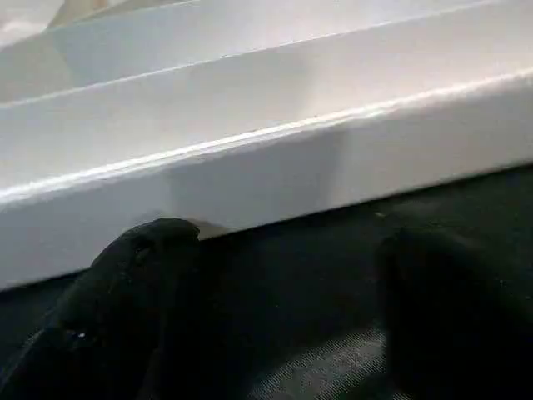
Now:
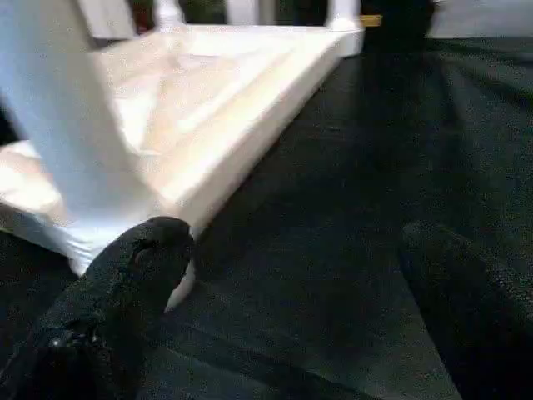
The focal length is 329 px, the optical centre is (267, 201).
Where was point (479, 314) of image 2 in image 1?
on the gripper
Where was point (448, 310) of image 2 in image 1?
on the gripper
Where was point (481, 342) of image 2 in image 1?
on the gripper
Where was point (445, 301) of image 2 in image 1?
on the gripper
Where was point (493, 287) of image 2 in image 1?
on the gripper
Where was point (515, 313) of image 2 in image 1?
on the gripper
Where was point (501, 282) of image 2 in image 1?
on the gripper
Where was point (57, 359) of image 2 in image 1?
on the gripper
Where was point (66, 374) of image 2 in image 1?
on the gripper
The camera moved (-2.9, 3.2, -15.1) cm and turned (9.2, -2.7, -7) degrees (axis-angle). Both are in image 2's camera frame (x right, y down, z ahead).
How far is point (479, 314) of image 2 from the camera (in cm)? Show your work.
Same point in image 1: it moves with the camera, so can't triangulate
Depth by eye ≈ 6.5 cm
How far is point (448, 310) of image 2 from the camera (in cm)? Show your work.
Same point in image 1: it moves with the camera, so can't triangulate
Depth by eye ≈ 7.2 cm
